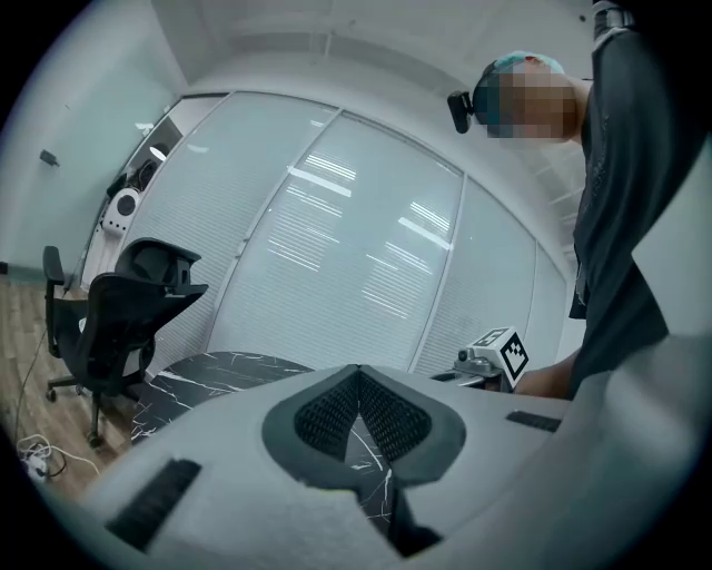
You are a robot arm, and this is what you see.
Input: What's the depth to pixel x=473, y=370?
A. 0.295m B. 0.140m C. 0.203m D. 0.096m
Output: C.
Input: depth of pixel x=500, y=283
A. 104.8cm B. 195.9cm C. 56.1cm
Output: A.
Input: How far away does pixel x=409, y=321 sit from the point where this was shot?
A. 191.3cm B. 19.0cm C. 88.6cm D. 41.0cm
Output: C.
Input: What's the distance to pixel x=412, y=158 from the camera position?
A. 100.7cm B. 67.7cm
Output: A.
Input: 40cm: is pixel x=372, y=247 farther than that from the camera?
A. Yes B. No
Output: A.
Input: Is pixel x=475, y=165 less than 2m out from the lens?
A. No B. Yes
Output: B.
